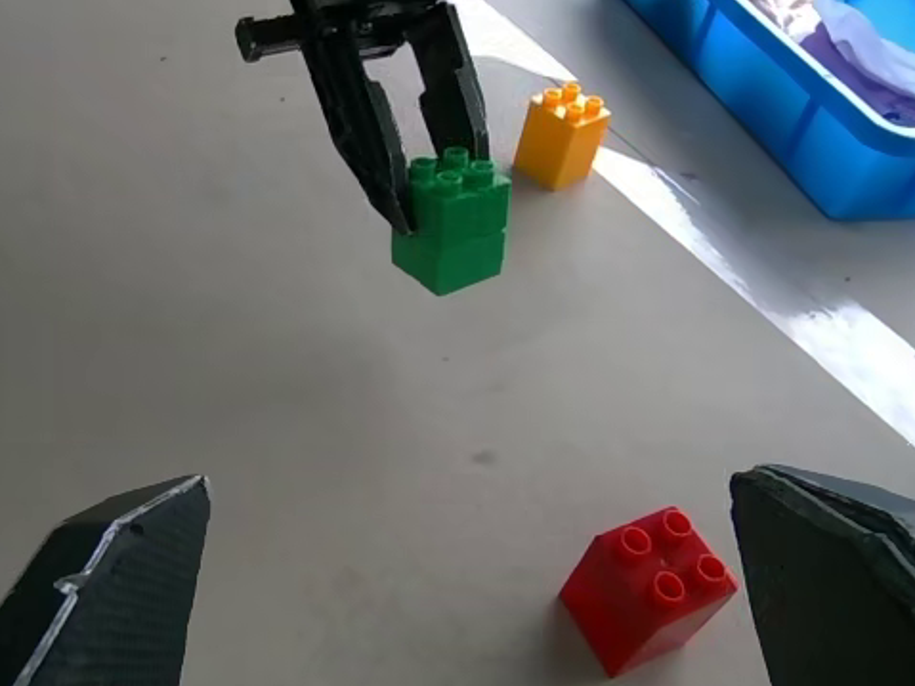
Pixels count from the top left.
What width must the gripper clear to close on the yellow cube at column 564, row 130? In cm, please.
About 3.9 centimetres

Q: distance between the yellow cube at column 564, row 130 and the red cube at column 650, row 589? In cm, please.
About 23.9 centimetres

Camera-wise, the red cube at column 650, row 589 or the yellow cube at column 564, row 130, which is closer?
The red cube

